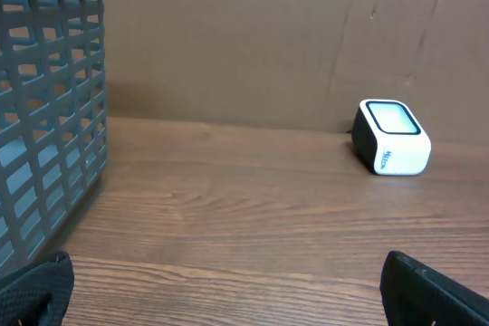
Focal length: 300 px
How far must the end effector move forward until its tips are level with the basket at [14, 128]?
11.8 centimeters
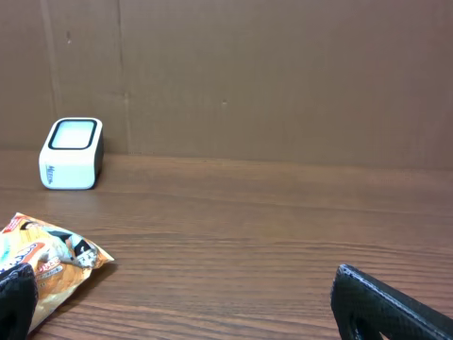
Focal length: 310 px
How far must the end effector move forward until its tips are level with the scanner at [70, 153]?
38.5 centimeters
